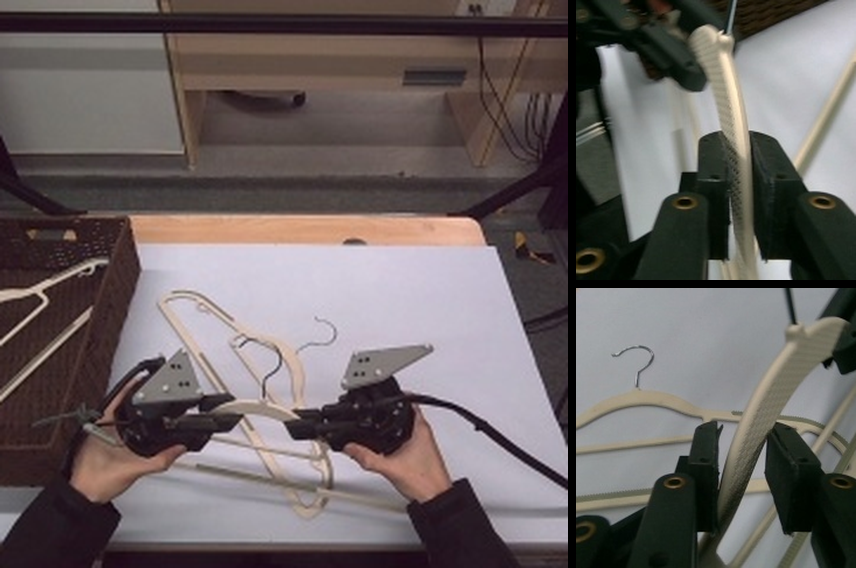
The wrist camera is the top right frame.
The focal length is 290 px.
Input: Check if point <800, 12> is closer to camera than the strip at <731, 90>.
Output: nope
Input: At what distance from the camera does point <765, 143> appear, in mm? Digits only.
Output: 96
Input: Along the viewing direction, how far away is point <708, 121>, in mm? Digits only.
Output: 299
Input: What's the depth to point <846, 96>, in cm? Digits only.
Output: 27.2
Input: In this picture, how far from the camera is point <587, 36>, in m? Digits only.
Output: 0.140
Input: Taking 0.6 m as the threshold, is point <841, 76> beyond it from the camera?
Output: nope
